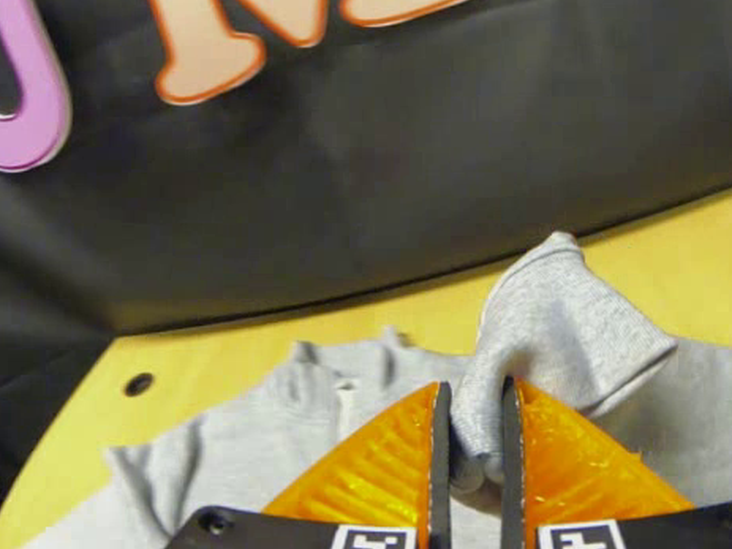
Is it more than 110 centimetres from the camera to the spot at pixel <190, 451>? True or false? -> false
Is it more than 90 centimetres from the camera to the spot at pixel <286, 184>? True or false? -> false
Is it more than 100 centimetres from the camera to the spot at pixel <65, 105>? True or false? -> false
